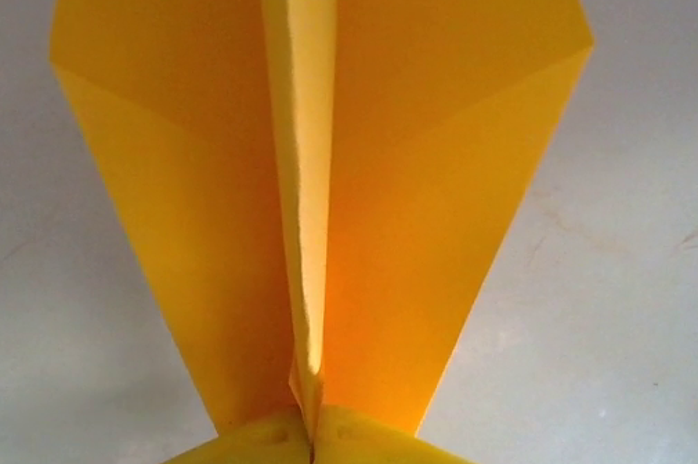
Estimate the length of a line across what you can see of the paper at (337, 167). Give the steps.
True span ≈ 5.9 cm
Edge pixels: (100, 167), (535, 167)
Span in the image = 535 − 100 = 435 px
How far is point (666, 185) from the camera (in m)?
0.130
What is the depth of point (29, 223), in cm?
10.4
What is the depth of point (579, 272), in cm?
12.9
